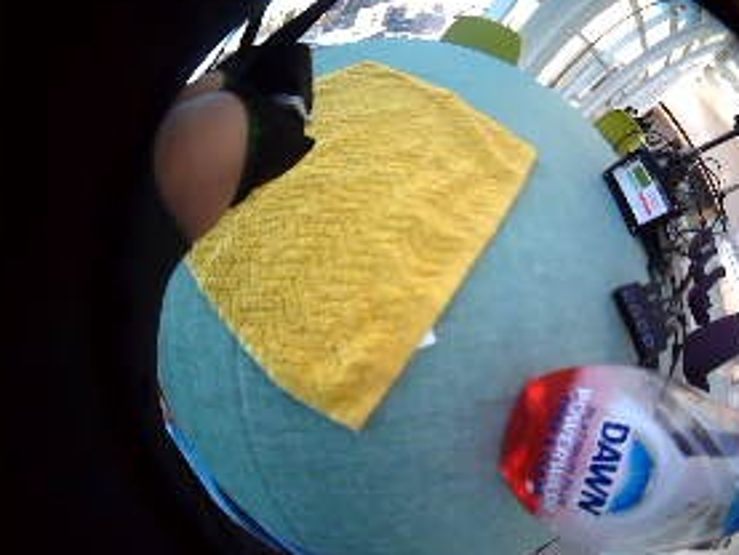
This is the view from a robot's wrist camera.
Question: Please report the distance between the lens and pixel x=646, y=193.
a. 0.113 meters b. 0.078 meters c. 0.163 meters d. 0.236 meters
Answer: a

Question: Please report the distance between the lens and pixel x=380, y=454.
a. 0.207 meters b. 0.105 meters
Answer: b

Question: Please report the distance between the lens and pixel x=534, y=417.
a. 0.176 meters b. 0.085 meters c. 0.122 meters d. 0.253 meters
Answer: b

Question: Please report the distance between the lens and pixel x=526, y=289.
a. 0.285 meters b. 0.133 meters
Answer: b

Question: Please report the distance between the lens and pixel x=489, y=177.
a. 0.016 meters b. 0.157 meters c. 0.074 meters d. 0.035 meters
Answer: b

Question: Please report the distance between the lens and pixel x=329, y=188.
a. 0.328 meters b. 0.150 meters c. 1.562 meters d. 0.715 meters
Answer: b

